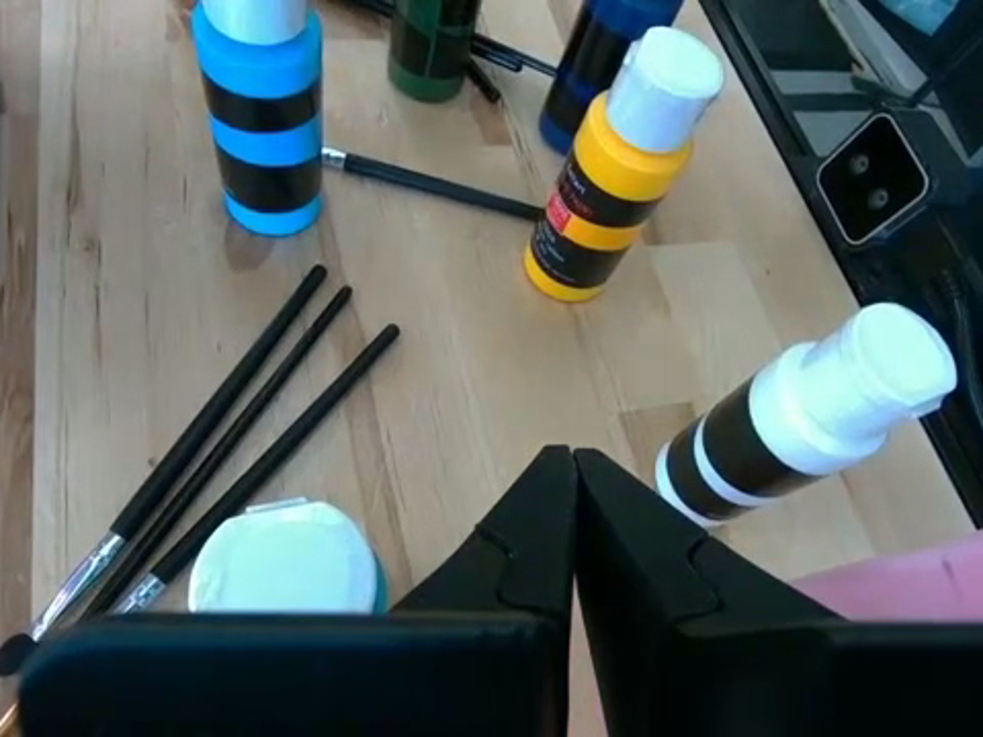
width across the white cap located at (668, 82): 0.025 m.
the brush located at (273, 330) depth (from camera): 0.219 m.
